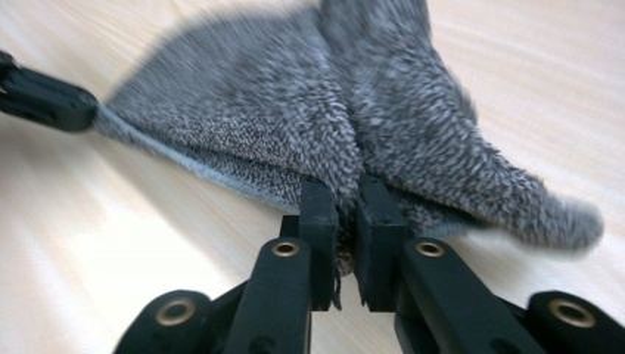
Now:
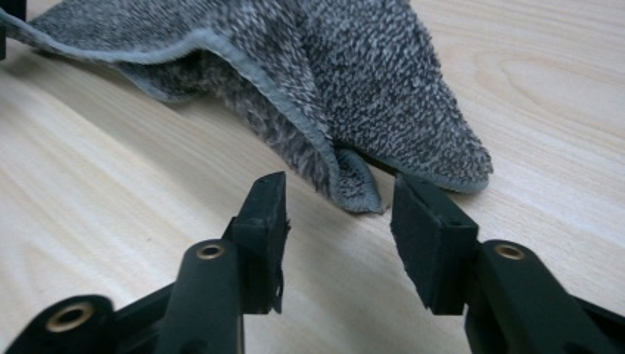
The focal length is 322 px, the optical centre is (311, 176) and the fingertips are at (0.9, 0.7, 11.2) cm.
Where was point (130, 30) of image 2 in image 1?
[204, 136]
